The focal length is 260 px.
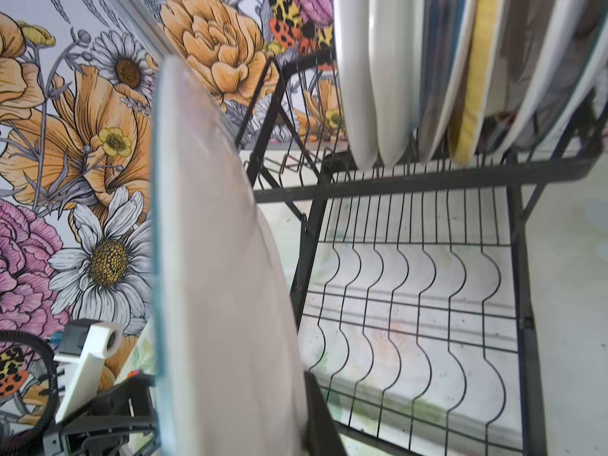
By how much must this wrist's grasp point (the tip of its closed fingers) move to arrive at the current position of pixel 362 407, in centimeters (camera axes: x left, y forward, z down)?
(-8.6, 25.0, 17.3)

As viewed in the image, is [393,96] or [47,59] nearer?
[393,96]

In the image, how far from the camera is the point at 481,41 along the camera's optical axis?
0.416 feet

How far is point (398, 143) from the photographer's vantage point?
7.32 inches

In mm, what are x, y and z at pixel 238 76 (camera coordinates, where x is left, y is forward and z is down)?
(155, 593, -323)

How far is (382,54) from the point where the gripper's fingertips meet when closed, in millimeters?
159

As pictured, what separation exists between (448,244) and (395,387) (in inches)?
7.82

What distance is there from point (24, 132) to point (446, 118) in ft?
2.104

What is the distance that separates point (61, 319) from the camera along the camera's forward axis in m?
0.494

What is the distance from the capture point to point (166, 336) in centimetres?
5.9

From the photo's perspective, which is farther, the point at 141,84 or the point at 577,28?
the point at 141,84

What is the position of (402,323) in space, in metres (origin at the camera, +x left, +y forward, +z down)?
(-0.135, 0.358, 0.125)

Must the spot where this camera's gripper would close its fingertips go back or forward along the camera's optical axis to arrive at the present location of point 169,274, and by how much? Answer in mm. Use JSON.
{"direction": "back", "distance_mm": 27}

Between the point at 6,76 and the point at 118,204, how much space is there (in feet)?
0.829

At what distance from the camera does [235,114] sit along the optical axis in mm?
717

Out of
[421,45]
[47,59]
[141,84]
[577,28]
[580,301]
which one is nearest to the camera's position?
[577,28]

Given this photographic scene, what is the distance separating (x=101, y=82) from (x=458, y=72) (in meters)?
0.647

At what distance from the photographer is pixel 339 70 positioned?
155 millimetres

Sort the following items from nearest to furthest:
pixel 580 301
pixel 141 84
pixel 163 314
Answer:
pixel 163 314
pixel 580 301
pixel 141 84

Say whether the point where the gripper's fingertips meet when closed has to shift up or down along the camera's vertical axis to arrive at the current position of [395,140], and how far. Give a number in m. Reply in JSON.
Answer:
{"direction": "up", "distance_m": 0.111}

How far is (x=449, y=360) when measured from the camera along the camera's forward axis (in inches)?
12.63

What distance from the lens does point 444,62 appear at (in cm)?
14.4

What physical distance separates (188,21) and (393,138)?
1.842ft

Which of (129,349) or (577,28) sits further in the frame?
(129,349)

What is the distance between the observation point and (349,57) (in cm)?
14.9

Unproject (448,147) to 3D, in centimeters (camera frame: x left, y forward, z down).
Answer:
(-9.4, 17.7, -4.8)

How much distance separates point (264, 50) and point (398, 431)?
624 millimetres
